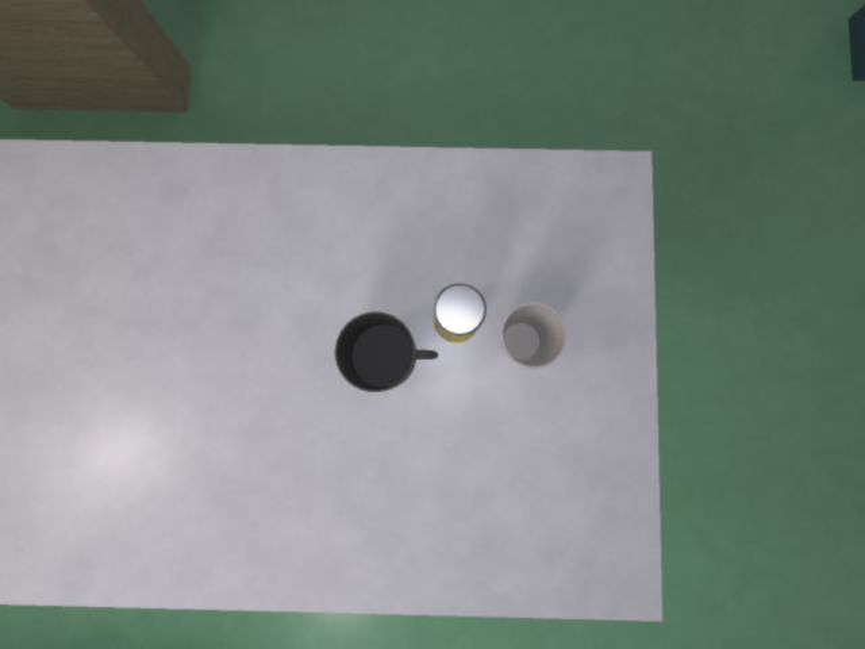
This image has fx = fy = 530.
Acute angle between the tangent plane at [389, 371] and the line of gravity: 90°
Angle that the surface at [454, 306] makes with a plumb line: 90°
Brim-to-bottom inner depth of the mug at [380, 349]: 10.8 cm
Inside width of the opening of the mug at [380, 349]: 9.5 cm
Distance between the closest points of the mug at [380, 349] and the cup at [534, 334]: 8.3 cm
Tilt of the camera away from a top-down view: 6°
